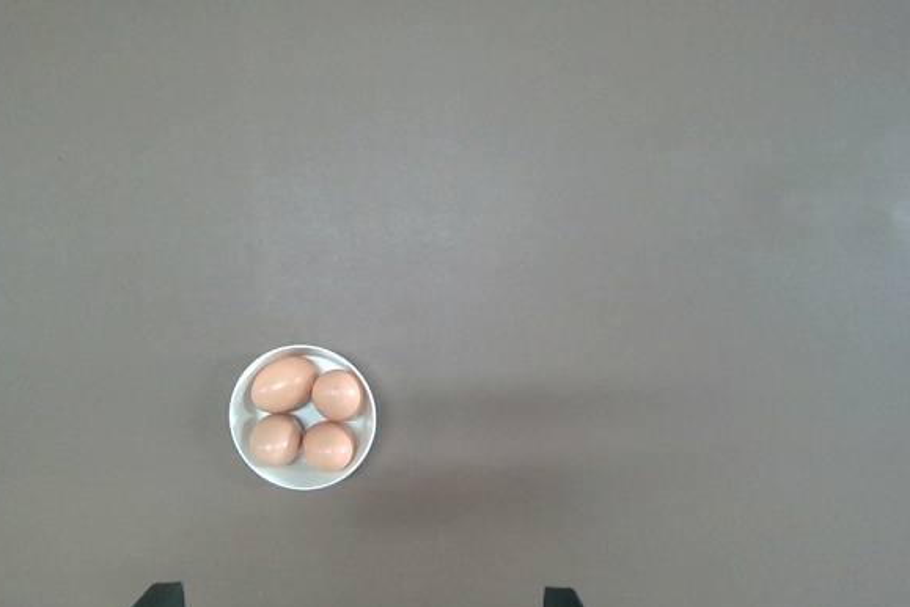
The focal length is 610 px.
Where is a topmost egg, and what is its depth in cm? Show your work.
Position in the image: (283, 386)
Opposite edges: (252, 384), (311, 384)
Size in the image = 311 − 252 = 59 px
Real size ≈ 4.8 cm
Depth = focal length × real size ÷ size in the image = 610 × 4.8 ÷ 59 = 49.6 cm
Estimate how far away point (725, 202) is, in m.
0.513
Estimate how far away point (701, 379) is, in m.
0.532
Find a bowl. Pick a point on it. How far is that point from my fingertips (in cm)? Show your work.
Where the fingertips would meet: pixel (370, 601), depth ≈ 16.4 cm
Bowl: pixel (300, 475), depth ≈ 50.5 cm
Ahead = object depth − fingertip depth = 50.5 − 16.4 = 34.1 cm
Right of the fingertips ≈ -8.1 cm
Down from the fingertips ≈ 2.0 cm
Distance = √(ahead² + right² + down²) = √(34.1² + (-8.1)² + 2.0²) = 35.1 cm
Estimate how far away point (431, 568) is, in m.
0.555
